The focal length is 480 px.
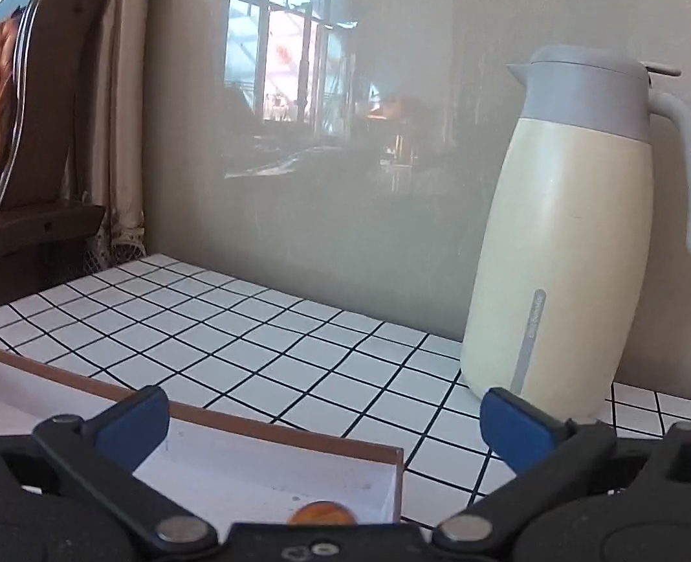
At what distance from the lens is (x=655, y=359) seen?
0.403 meters

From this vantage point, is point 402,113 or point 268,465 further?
point 402,113

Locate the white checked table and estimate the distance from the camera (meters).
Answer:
[312,337], 0.445 meters

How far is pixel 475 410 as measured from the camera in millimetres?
352

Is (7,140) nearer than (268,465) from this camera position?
No

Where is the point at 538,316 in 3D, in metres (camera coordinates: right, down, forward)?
(0.131, 0.024, 0.309)

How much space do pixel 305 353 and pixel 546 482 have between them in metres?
0.355

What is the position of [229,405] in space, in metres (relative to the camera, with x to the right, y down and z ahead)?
(-0.083, 0.089, 0.332)

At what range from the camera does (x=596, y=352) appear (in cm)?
31.2

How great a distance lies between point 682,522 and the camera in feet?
0.166

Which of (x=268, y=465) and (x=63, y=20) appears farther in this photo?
(x=63, y=20)

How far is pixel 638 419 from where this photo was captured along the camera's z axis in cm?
33.9

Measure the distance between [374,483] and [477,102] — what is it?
35.5cm

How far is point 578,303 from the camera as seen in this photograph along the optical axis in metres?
0.300

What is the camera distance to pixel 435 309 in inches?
19.73

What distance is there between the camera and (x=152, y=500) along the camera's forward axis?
0.201ft

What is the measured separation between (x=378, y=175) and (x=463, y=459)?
1.001 ft

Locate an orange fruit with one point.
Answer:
[322,515]

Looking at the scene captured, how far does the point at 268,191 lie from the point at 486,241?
0.980ft
